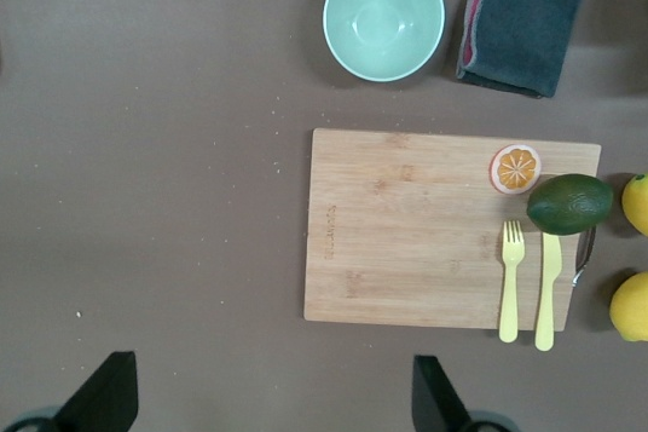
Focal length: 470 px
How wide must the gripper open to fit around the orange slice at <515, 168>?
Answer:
5.8 cm
